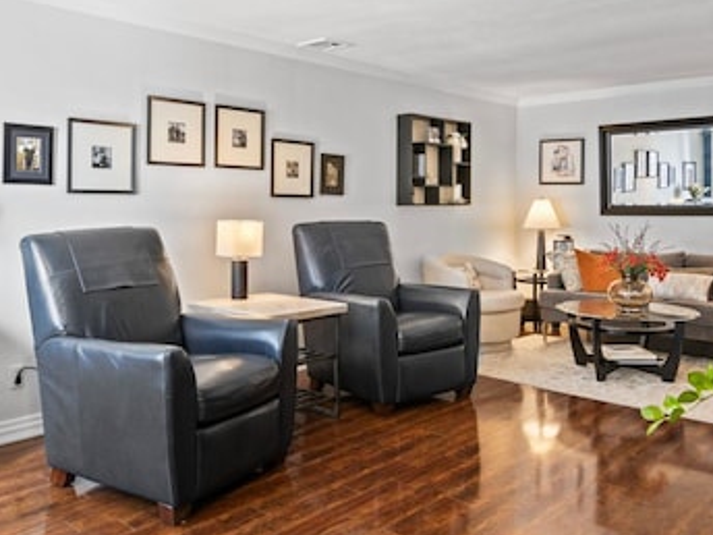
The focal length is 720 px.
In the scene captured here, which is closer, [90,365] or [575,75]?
[90,365]

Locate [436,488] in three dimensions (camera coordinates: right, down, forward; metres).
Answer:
(0.34, 0.95, 3.22)

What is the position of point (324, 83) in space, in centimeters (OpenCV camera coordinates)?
(-25, -138, 534)

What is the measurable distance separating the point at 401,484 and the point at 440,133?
12.6ft

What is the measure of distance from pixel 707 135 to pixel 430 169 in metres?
2.43

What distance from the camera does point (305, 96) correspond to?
205 inches

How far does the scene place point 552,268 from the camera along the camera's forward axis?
713 centimetres

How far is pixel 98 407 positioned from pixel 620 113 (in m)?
5.67

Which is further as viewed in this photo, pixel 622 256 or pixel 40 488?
pixel 622 256

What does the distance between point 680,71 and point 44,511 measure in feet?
18.7

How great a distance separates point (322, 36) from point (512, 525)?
127 inches

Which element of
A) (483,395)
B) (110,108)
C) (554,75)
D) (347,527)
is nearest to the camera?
(347,527)

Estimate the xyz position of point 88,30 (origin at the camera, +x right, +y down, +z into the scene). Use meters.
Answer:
(-1.50, -1.32, 3.85)

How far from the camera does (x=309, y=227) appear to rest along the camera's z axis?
4.78 m

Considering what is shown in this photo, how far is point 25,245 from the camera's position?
321cm

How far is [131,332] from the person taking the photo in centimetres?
340

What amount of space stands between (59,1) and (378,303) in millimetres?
2428

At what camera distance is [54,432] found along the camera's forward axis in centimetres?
309

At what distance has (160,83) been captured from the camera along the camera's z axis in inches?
167

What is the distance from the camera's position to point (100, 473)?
297cm

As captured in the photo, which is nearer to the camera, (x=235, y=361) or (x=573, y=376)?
(x=235, y=361)

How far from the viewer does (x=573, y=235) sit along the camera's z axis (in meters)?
7.28

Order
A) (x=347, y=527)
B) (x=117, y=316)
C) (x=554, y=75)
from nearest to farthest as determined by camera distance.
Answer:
(x=347, y=527) → (x=117, y=316) → (x=554, y=75)
